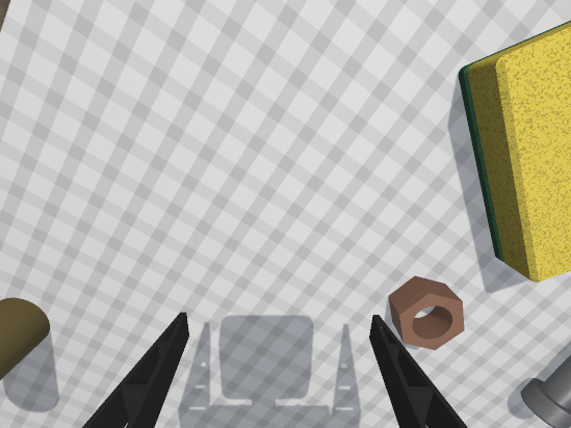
Q: Depth estimate for the point at 118,240, please. Use inches.
A: Measured from the camera, the point at 118,240 is 6.0 inches away.
Q: The nut located at 429,324 and the point at 303,208: distance (inches)?
A: The distance of the nut located at 429,324 from the point at 303,208 is about 3.9 inches.
Q: What's the distance to the point at 277,64 from the camera position (inches)?
A: The range from the camera to the point at 277,64 is 5.0 inches.
Q: The nut located at 429,324 — depth (inches)?
A: Along the camera's viewing axis, the nut located at 429,324 is 6.4 inches out.
